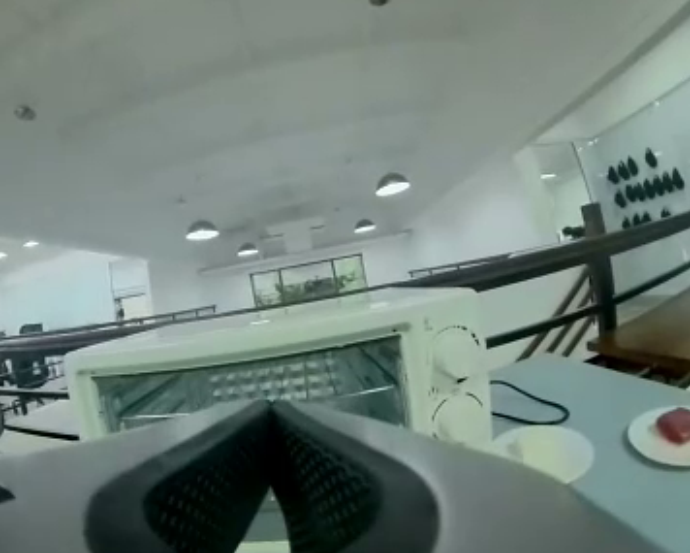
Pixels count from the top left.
[request] I'd like the distance from the camera to the oven near [278, 365]. Answer in m. No need to be exact. Number only.
[reply] 0.3
[request] the depth at pixel [345, 4], in m? No need to be exact. Number only.
[reply] 2.1
[request] Guess how far pixel [378, 74] is from the lens. Answer in m. No need to be exact. Number only.
[reply] 3.0
